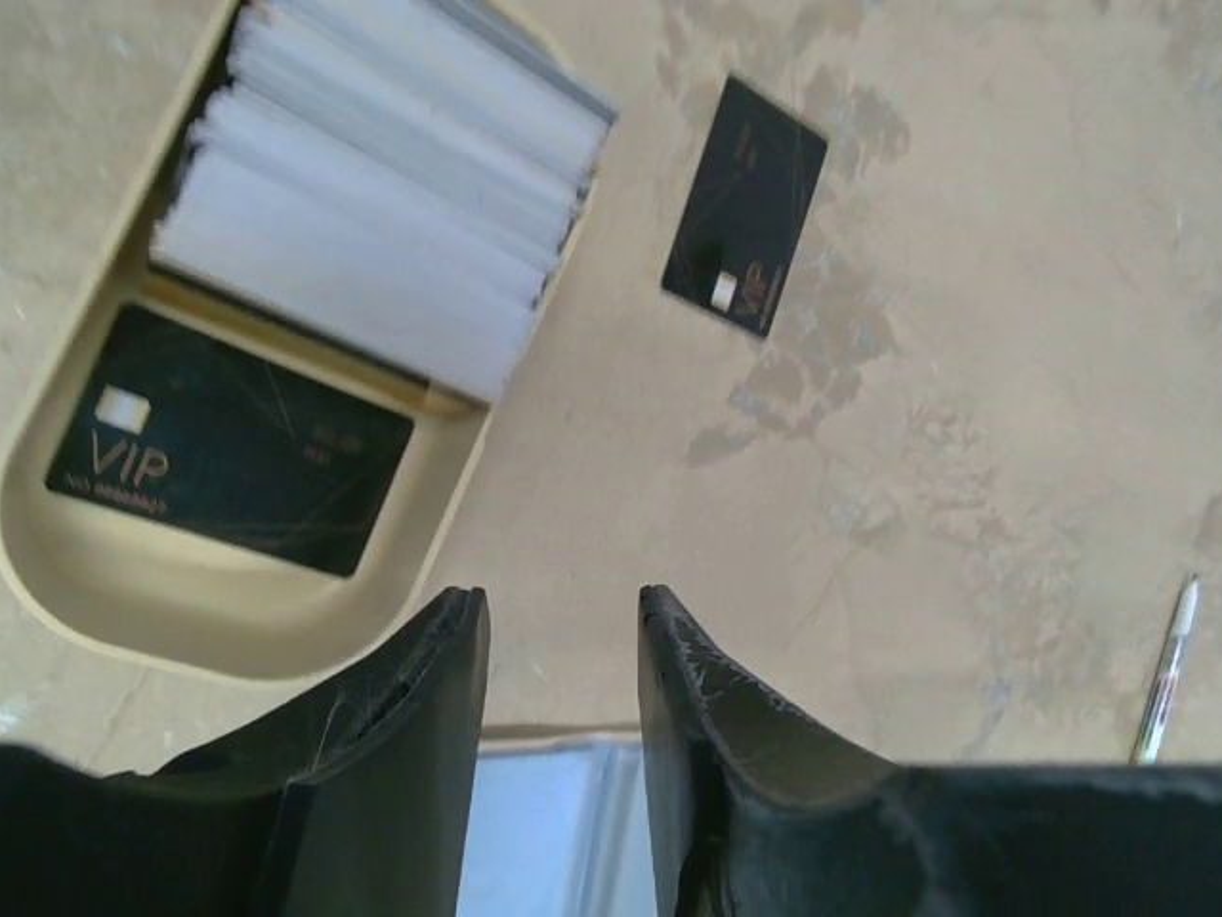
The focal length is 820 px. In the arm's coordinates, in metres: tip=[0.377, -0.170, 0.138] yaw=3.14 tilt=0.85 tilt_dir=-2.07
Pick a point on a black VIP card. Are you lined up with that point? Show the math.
Black VIP card: pixel (218, 447)
Going straight down, the gripper lands at: (387, 507)
Gap right in the image ≈ -0.048 m
Gap up in the image ≈ 0.020 m
Image right, in the arm's axes = (cos(yaw), sin(yaw)) = (cos(3.14), sin(3.14)) = (-1.000, 0.002)
Image up, in the arm's axes = (-sin(yaw), cos(yaw)) = (-0.002, -1.000)
Move = gap right × image right + gap up × image up = -0.048 × (-1.000, 0.002) + 0.020 × (-0.002, -1.000) = (0.048, -0.020) m
Target = tip + move = (0.377, -0.170) + (0.048, -0.020) = (0.425, -0.190) m
Distance to move = √(0.048² + (-0.020)²) = 0.052 m
Lined up (within 0.02 m)? 0.052 ≥ 0.02, so no
